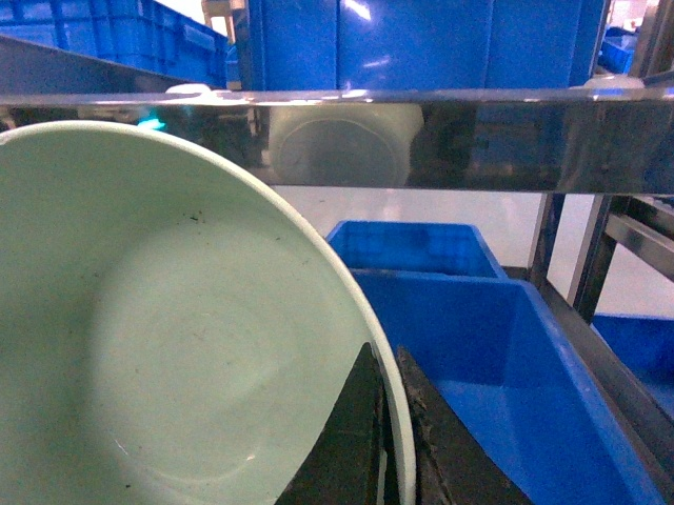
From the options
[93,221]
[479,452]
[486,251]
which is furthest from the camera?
[486,251]

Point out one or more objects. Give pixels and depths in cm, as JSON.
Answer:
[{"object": "pale green bowl", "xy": [180, 348], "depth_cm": 11.9}]

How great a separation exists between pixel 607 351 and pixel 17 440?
755 mm

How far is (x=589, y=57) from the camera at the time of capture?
0.50 m

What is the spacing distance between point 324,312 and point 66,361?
8.2cm

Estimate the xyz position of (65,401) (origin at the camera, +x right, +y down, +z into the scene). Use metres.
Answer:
(-0.080, 0.040, 0.121)

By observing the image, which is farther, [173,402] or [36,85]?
[36,85]

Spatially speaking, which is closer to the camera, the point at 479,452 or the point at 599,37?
the point at 479,452

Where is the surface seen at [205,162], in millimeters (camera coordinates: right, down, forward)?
(-26, -19, 78)

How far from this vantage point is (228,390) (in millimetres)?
117

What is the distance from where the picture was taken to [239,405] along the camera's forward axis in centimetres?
11.6

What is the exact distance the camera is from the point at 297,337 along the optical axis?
0.352ft

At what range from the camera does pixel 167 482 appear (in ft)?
0.39

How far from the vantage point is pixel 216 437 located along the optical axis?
0.388ft

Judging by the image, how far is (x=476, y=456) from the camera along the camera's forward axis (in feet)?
0.22

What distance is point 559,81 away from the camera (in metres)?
0.52

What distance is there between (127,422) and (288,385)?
0.05 meters

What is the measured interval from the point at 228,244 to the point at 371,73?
513 millimetres
